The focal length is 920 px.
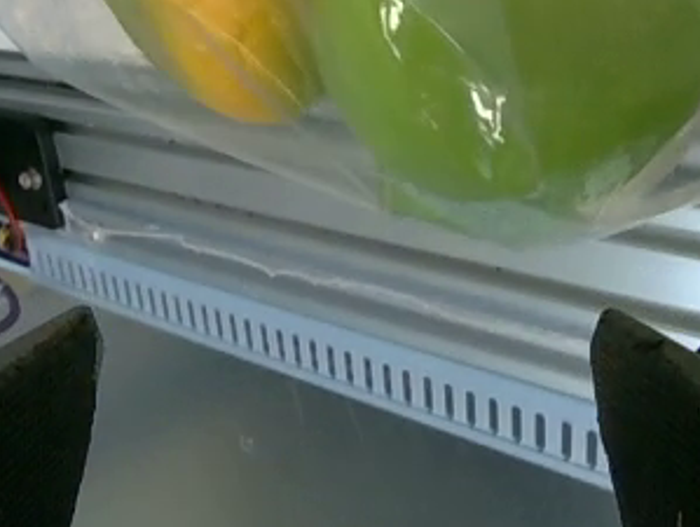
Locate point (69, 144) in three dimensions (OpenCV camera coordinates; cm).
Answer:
(-16.3, -7.0, 52.8)

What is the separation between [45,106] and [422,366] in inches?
10.64

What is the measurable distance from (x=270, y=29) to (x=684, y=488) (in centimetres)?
13.8

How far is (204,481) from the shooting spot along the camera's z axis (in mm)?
606

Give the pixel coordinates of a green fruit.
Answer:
(525, 10)

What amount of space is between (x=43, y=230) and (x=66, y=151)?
0.253 feet

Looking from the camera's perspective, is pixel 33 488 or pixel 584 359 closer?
pixel 33 488

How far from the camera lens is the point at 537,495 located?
1.354ft

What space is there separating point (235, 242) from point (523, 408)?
0.563 feet

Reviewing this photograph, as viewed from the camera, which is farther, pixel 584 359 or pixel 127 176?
pixel 127 176

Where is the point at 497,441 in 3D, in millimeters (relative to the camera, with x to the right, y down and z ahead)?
(66, 79, 414)

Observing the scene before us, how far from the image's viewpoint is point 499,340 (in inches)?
15.21

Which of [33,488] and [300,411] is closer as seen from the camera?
[33,488]

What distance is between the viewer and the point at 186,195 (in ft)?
1.59

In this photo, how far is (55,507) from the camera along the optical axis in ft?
0.41

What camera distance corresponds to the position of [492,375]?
39.8 cm

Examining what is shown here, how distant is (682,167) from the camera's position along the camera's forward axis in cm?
30.4

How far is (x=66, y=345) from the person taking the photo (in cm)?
13.3
